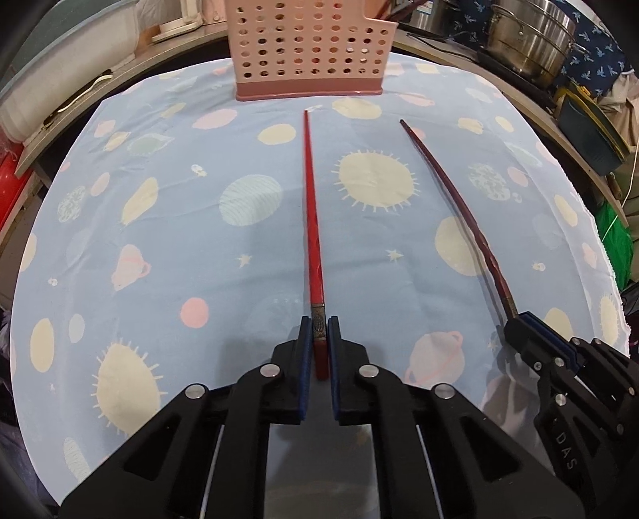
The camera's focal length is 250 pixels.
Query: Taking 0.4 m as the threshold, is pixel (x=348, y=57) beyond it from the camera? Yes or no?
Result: no
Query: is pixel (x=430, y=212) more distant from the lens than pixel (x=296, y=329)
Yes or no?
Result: yes
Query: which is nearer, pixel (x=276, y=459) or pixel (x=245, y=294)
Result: pixel (x=276, y=459)
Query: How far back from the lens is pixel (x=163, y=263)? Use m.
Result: 0.141
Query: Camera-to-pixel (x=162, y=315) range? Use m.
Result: 0.126
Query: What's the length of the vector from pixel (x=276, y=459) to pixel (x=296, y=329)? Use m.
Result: 0.075
